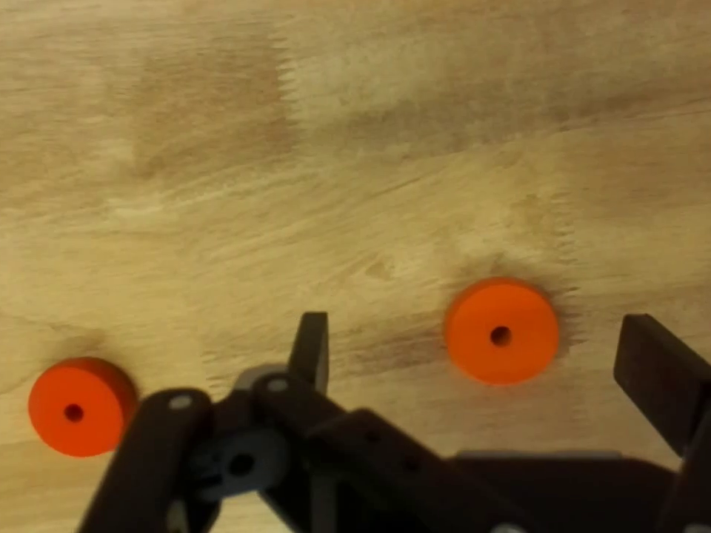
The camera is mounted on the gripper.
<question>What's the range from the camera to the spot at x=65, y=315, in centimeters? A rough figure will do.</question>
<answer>Around 21 centimeters</answer>
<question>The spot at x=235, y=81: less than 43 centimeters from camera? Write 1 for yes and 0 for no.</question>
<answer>1</answer>
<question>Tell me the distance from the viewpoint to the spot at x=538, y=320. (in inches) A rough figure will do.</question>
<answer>Around 7 inches</answer>
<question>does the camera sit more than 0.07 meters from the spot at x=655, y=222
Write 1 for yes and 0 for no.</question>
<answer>1</answer>
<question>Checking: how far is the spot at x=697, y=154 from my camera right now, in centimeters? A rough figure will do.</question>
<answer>Around 17 centimeters</answer>
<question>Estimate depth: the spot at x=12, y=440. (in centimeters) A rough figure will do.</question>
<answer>Around 22 centimeters</answer>
